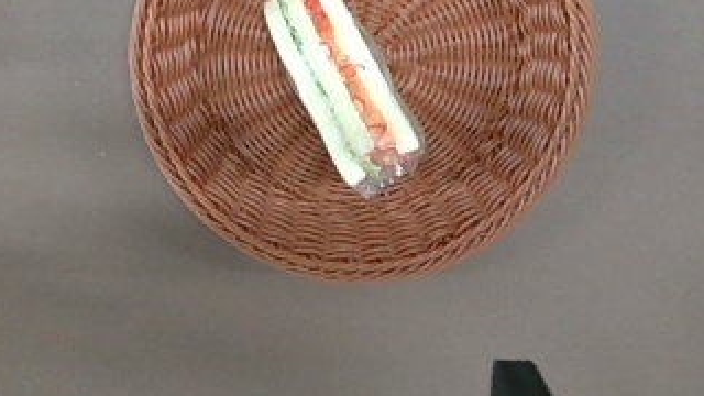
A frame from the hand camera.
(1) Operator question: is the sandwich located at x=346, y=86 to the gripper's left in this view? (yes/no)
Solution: No
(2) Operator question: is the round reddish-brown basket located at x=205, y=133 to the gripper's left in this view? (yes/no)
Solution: Yes
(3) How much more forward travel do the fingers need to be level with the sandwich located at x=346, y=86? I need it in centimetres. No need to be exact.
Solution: 34cm
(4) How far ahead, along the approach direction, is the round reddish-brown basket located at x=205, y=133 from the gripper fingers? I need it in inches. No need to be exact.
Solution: 16in
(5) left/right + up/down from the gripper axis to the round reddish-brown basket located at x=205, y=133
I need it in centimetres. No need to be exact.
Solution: Left by 6cm and down by 4cm
